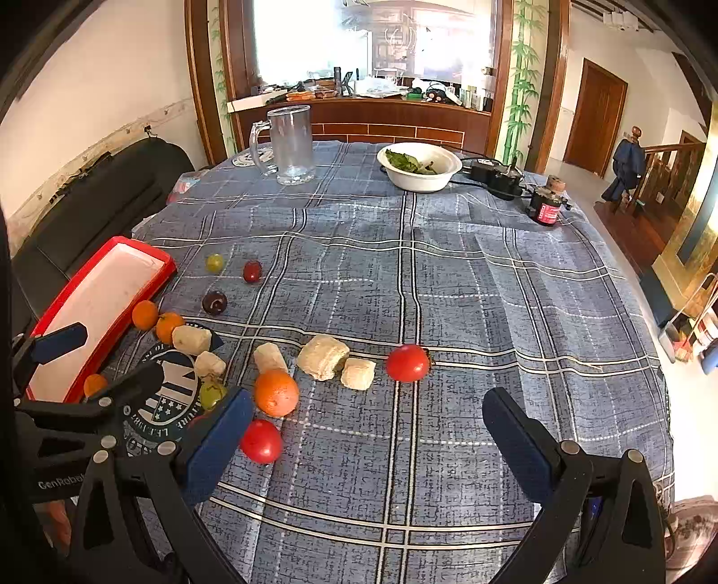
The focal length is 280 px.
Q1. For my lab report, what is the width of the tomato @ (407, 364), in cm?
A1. 3.5 cm.

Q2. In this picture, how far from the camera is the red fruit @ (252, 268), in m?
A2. 0.298 m.

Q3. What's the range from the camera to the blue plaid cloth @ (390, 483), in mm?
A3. 170 mm.

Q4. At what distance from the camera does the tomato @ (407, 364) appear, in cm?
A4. 21.2 cm.

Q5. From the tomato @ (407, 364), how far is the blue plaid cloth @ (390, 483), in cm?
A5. 9.4 cm.

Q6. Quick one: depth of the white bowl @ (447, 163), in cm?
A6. 44.5 cm.

